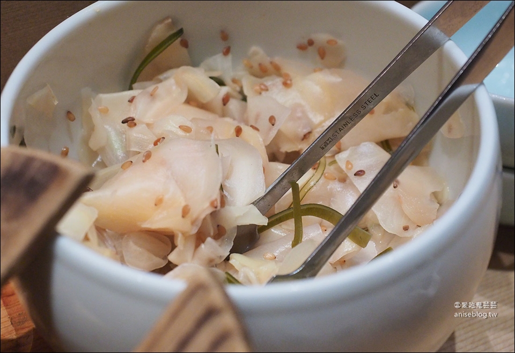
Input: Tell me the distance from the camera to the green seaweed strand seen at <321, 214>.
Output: 210 mm
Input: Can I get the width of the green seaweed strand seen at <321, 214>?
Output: 4 mm
